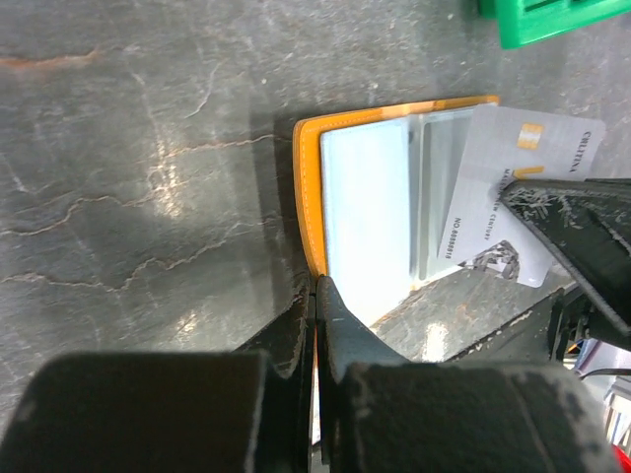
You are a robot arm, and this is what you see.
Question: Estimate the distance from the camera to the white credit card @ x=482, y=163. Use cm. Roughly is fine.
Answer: From where the picture was taken, the white credit card @ x=482, y=163 is about 19 cm away.

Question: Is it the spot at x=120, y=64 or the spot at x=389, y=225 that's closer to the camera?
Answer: Between the spot at x=120, y=64 and the spot at x=389, y=225, the lens is nearest to the spot at x=120, y=64.

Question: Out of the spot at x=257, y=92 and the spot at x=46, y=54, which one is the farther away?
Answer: Of the spot at x=257, y=92 and the spot at x=46, y=54, the one with the larger depth is the spot at x=257, y=92.

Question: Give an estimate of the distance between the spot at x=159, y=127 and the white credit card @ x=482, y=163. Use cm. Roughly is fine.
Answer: The distance of the spot at x=159, y=127 from the white credit card @ x=482, y=163 is about 15 cm.

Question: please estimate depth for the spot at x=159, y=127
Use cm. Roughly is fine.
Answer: The z-distance from the camera to the spot at x=159, y=127 is 12 cm.

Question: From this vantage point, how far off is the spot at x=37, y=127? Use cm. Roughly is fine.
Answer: The spot at x=37, y=127 sits 10 cm from the camera.

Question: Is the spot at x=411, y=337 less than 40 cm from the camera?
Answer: yes

